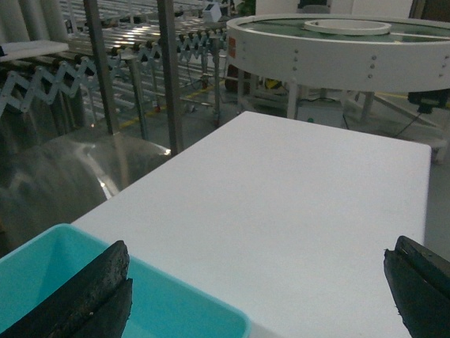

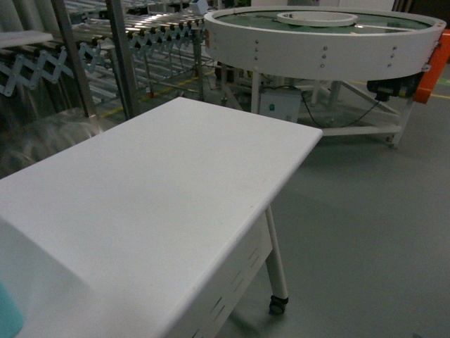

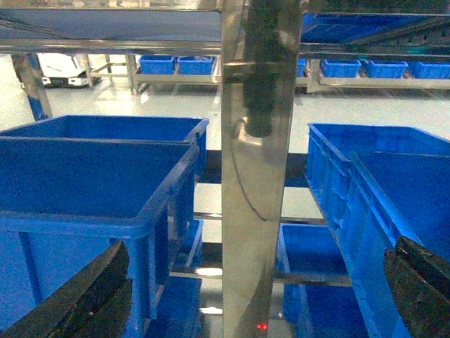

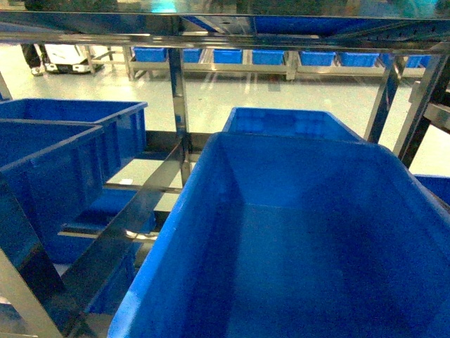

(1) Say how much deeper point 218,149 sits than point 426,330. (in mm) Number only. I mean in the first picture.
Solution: 660
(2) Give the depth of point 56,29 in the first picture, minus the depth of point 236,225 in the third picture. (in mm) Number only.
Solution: 1782
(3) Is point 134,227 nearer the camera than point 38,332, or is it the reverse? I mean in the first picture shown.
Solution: point 38,332
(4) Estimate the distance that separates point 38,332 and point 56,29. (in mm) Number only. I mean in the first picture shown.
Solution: 2345
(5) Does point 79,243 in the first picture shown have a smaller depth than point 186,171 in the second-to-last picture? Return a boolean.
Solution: True
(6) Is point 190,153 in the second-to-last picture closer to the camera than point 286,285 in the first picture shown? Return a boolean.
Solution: False
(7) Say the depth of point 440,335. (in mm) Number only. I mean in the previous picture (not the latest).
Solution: 77
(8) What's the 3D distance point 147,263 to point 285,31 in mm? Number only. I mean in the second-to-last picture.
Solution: 325
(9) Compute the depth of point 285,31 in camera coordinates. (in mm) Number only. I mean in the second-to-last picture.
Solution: 148
